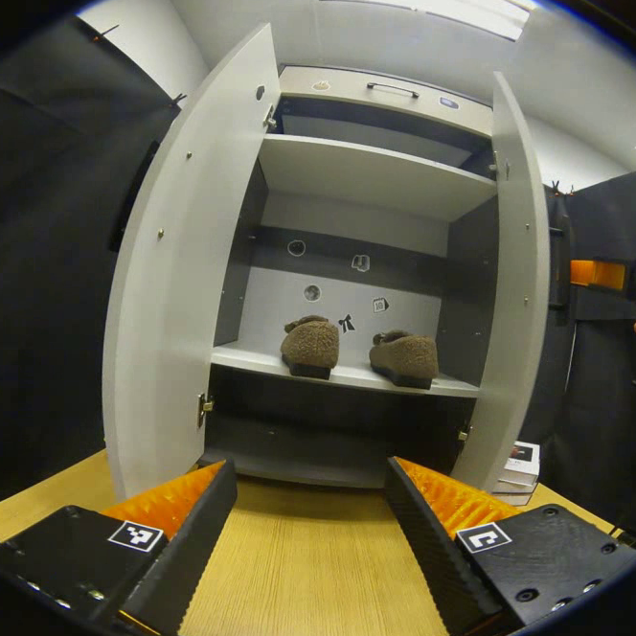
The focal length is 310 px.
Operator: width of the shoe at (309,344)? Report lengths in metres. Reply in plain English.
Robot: Side to side, the width of the shoe at (309,344) is about 0.083 m.
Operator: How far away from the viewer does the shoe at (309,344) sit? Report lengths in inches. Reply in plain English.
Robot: The shoe at (309,344) sits 16.1 in from the camera.
